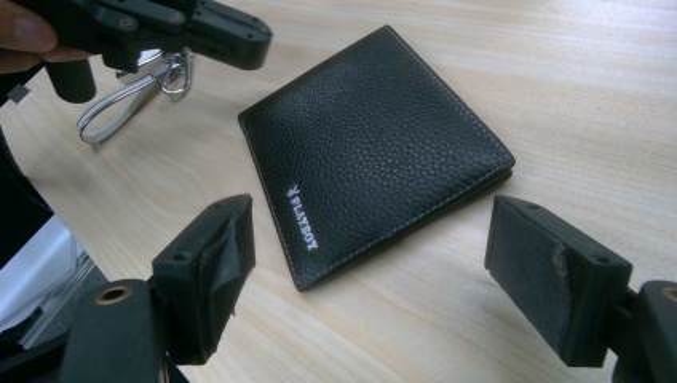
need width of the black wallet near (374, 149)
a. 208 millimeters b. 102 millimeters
b

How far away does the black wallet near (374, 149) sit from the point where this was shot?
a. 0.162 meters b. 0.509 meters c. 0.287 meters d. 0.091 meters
a

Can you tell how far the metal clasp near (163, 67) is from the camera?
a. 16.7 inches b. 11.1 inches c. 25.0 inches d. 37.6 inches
b

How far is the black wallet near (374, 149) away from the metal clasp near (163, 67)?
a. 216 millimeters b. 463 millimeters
a

